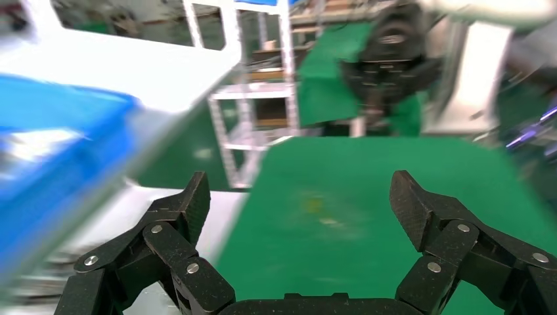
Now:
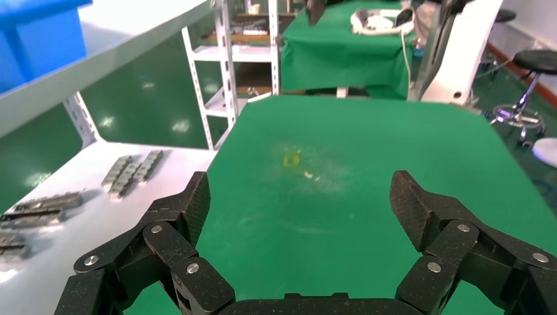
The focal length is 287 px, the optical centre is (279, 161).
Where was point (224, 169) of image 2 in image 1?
[250, 217]
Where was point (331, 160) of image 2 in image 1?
[348, 205]
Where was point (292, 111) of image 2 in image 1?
[310, 155]
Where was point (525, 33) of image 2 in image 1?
[546, 46]
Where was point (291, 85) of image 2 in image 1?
[309, 119]
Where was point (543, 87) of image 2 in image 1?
out of view
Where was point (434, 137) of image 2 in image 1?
[448, 178]
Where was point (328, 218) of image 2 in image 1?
[348, 265]
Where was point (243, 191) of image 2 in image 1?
[267, 239]
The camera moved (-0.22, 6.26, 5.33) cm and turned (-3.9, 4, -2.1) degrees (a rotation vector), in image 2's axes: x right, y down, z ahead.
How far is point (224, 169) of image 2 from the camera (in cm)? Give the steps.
Match in image 1: (250, 217)
Lens distortion: small
Corrected for the turn = (250, 217) rotated by (3.9, -4, 2.1) degrees = (228, 196)
Parallax in y = 196 - 169 = 27 px
Pixels from centre = 196 - 161 = 35 px
Depth = (focal length · move down - pixels from centre · move ahead) / parallax = (287 · 6.26 - 35 · 5.33) / 27 = (1796.62 - 186.55) / 27 = 1610.07 / 27 = 59.6 cm
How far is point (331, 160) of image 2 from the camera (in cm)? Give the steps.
Match in image 1: (348, 205)
Lens distortion: small
Corrected for the turn = (348, 205) rotated by (3.9, -4, 2.1) degrees = (325, 187)
Parallax in y = 187 - 160 = 27 px
Pixels from centre = 187 - 161 = 26 px
Depth = (focal length · move down - pixels from centre · move ahead) / parallax = (287 · 6.26 - 26 · 5.33) / 27 = (1796.62 - 138.58) / 27 = 1658.04 / 27 = 61.4 cm
